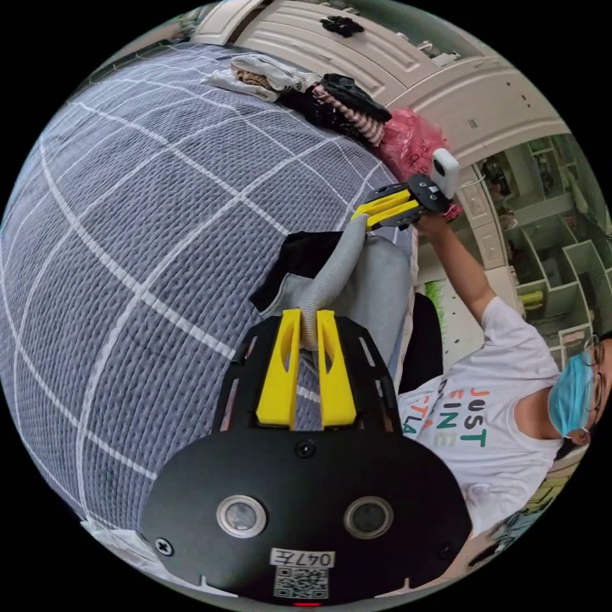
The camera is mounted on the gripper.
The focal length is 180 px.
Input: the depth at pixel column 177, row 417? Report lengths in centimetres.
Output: about 14.0cm
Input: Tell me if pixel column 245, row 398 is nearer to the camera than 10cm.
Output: yes
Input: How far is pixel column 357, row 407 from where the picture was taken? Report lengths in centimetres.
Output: about 6.5cm
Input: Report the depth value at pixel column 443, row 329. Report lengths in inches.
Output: about 46.1in
